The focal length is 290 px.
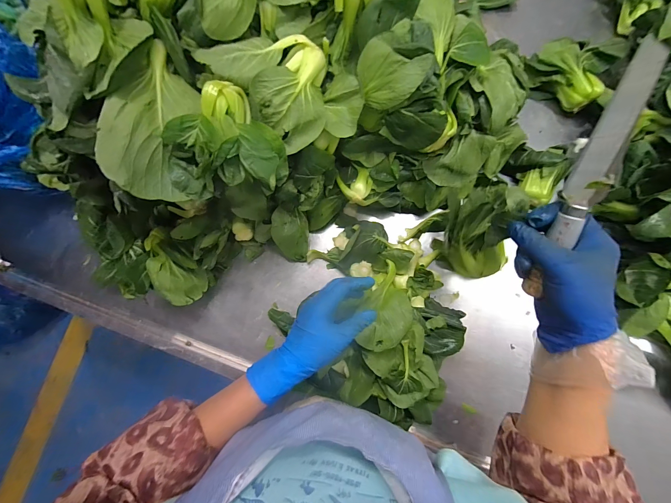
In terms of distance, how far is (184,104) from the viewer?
0.354 metres

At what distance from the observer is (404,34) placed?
1.088 ft

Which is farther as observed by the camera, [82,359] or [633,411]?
[82,359]

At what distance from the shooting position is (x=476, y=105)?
37.9 cm

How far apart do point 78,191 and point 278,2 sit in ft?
1.150

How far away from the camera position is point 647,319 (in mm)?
413

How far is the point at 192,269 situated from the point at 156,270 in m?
0.049

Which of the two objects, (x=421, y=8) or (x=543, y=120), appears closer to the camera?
(x=421, y=8)

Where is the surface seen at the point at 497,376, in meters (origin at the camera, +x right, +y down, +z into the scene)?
(0.245, 0.188, 0.439)

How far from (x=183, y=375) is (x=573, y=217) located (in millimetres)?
1780

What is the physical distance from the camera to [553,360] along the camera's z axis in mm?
268

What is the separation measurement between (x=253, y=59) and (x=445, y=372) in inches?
20.11

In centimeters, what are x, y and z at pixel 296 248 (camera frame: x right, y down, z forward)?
(-6.4, -0.4, 48.0)

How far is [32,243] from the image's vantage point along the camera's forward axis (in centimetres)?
55.0

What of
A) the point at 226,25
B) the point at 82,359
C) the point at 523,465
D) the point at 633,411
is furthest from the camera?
the point at 82,359

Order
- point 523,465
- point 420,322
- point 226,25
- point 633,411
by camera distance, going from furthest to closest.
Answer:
point 633,411 → point 420,322 → point 226,25 → point 523,465

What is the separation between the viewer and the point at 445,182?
1.420 feet

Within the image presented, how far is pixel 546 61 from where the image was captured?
0.470 meters

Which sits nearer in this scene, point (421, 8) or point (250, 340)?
point (421, 8)

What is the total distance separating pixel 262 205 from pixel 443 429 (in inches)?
17.00

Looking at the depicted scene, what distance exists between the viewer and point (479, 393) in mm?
440

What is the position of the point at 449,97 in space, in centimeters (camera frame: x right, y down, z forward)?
(14.8, -19.9, 37.7)

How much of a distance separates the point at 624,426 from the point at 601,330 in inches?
16.50
